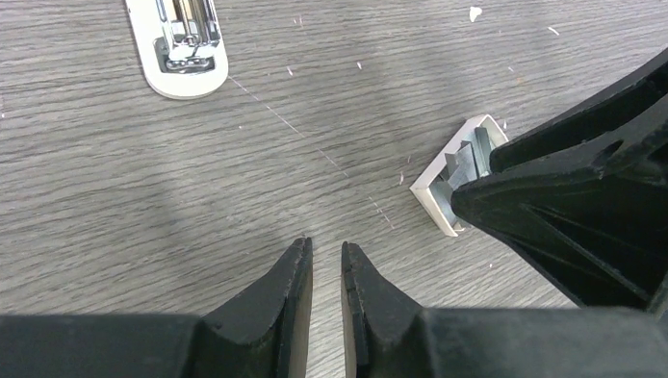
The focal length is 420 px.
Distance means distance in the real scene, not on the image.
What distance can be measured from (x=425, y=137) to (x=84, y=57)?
5.81 inches

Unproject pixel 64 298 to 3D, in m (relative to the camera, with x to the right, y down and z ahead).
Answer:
(-0.089, 0.036, 0.135)

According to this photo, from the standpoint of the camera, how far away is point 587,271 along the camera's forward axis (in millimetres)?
138

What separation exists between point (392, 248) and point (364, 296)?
10.2 cm

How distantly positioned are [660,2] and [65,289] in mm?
419

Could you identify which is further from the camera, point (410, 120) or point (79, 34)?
point (410, 120)

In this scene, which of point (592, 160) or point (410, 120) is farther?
point (410, 120)

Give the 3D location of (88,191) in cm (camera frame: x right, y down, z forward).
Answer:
(-8.4, 0.1, 14.0)

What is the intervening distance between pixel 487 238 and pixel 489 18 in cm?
12.1

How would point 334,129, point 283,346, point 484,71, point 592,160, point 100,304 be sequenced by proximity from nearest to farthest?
1. point 283,346
2. point 592,160
3. point 100,304
4. point 334,129
5. point 484,71

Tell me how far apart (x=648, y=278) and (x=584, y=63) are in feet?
0.645

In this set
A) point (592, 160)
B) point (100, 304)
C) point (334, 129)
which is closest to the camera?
point (592, 160)

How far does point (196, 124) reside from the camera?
0.158 metres

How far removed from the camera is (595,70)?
0.274 metres

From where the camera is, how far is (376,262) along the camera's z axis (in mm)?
189

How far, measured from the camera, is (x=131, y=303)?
143mm

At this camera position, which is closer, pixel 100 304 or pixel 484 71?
pixel 100 304

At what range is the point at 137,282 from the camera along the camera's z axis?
145 mm

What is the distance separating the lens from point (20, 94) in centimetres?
13.4

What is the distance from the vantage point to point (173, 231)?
0.152 m

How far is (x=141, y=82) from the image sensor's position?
150 millimetres

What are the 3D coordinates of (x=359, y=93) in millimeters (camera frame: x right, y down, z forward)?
(12, -43, 191)

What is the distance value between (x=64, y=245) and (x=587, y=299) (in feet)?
0.578
